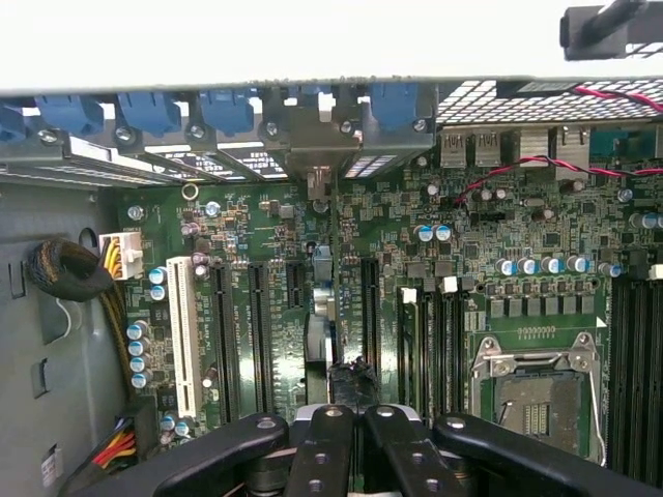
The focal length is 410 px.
(1) What's the distance to the spot at <584, 231> from the camera position?
a) 59.7 cm b) 36.9 cm c) 96.7 cm d) 22.8 cm
Solution: d
(2) Work out how far the spot at <450, 263> is from the camera's viewpoint.
a) 40.0 cm b) 22.7 cm
Solution: b
(3) Where along the depth axis is the spot at <297, 407>, counting from the camera?
a) 43.6 cm b) 23.2 cm c) 82.0 cm
Solution: b
